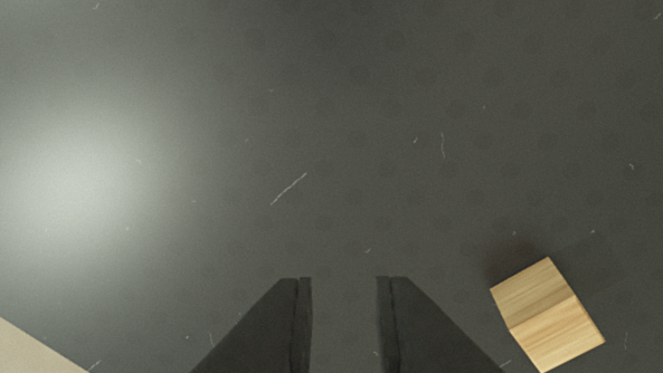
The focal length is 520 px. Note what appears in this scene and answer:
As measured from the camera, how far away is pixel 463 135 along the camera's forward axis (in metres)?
0.236

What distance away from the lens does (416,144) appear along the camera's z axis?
23.7 cm

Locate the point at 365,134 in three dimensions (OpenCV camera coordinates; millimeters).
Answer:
(15, -24, 235)

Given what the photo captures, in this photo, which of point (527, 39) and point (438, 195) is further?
point (438, 195)

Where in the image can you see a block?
(546, 315)

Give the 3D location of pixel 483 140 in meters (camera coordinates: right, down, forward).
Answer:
(0.070, -0.021, 0.237)

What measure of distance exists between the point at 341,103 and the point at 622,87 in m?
0.124

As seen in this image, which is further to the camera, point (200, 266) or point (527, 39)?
point (200, 266)

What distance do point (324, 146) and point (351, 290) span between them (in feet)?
0.268

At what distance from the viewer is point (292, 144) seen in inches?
9.33

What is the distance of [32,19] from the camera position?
21.3cm

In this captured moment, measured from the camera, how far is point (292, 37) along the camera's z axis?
0.217 metres

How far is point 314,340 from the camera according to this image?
11.26 inches

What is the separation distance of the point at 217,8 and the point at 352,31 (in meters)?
0.056

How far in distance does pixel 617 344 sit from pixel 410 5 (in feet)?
0.727

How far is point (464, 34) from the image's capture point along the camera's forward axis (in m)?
0.217

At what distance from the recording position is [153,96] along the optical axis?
0.227 meters

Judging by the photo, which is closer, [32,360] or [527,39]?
[527,39]
